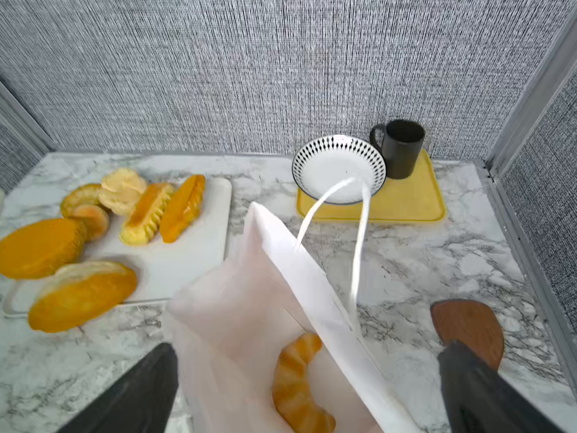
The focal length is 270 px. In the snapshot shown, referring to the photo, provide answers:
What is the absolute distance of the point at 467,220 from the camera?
53.9 cm

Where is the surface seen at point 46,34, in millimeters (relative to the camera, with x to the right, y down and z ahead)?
(-490, -346, 570)

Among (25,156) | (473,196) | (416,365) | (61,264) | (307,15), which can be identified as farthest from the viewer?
(25,156)

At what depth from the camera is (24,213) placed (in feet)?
2.215

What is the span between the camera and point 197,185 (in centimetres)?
59.1

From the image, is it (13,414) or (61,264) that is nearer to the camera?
(13,414)

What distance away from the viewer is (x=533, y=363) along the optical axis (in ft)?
1.263

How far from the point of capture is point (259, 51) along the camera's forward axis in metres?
0.534

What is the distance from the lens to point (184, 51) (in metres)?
0.555

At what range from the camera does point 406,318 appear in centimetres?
44.1

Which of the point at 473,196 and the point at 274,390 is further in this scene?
the point at 473,196

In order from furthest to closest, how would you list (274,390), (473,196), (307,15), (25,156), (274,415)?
1. (25,156)
2. (473,196)
3. (307,15)
4. (274,390)
5. (274,415)

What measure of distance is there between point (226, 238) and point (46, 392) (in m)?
0.337

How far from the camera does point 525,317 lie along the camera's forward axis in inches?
16.59

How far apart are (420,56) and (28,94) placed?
0.893 meters

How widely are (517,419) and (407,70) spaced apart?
0.594m

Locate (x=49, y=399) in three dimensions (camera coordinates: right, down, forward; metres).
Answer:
(-0.349, 0.251, 0.432)

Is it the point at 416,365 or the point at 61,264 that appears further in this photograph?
the point at 61,264

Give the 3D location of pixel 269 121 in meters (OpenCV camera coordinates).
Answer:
(-0.043, -0.215, 0.647)

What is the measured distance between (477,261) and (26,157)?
1.086 m

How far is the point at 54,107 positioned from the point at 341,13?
713mm

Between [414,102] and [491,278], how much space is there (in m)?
0.366

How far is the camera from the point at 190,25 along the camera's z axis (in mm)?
517
